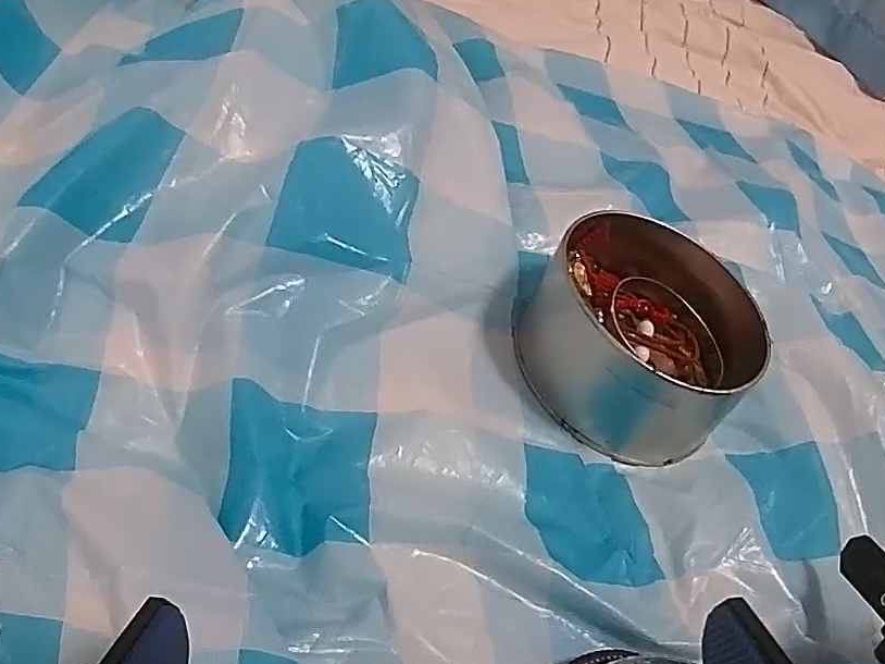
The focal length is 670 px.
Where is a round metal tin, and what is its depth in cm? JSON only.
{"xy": [582, 364], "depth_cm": 23.7}
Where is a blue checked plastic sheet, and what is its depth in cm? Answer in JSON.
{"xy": [32, 265], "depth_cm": 19.6}
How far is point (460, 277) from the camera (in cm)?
26.7
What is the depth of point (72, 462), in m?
0.180
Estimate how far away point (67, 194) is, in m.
0.202
